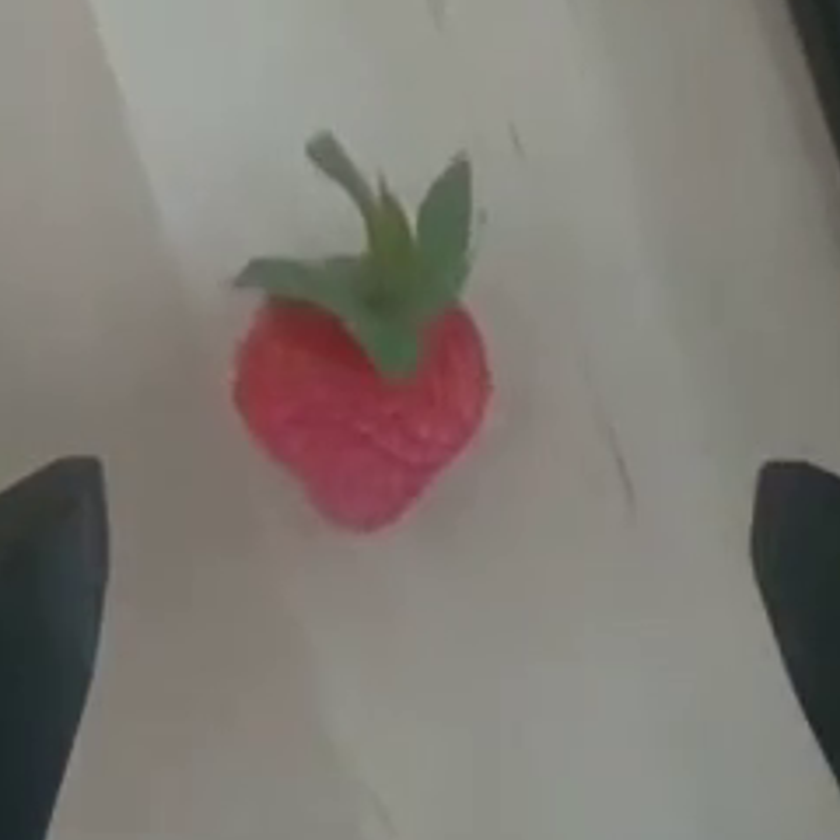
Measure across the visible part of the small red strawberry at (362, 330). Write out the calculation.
True size ≈ 5.0 cm
Endpoints: (362, 176), (362, 530)
Apparent size = 530 − 176 = 354 px
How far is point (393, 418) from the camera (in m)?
0.142
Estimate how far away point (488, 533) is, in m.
0.165
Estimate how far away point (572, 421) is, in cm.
16.6
